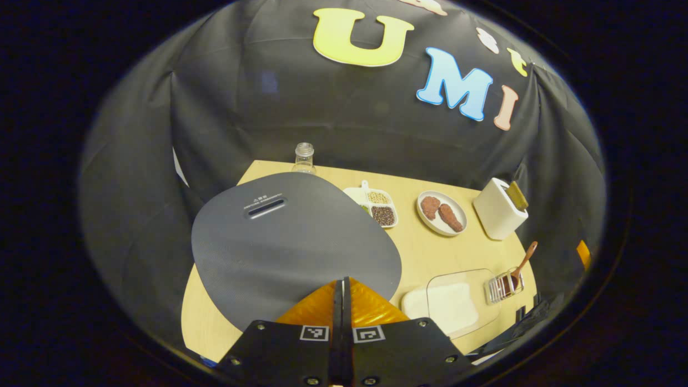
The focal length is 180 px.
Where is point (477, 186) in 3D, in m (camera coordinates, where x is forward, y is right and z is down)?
(0.804, 0.758, -0.052)

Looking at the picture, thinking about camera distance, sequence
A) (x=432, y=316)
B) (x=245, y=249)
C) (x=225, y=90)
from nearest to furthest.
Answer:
1. (x=245, y=249)
2. (x=432, y=316)
3. (x=225, y=90)

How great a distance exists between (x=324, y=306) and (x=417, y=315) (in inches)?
14.07

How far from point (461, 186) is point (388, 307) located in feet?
3.076

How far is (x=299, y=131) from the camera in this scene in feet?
1.912

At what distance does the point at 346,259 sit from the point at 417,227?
0.430 metres

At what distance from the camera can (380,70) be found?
43.5 centimetres

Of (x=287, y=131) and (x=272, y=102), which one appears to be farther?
(x=287, y=131)

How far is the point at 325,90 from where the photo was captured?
480 mm

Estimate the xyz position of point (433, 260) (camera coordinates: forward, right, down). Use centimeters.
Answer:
(43.7, 26.1, 21.8)

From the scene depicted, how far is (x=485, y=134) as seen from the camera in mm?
557

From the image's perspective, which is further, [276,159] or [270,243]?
[276,159]

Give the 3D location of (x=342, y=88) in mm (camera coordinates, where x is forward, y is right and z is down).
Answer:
(480, -3, -384)

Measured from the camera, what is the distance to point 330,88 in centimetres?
47.7

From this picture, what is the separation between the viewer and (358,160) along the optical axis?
683 millimetres

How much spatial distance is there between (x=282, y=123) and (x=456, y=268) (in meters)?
0.785

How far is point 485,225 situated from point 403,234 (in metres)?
0.416

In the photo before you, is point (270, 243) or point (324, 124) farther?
point (324, 124)

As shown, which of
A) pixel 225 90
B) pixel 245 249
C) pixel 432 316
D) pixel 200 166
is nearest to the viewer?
pixel 245 249

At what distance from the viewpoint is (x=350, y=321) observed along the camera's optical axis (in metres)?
0.079

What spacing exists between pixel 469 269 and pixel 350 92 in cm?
75.4

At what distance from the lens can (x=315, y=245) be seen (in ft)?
0.594

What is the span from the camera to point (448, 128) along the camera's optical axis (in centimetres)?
57.0
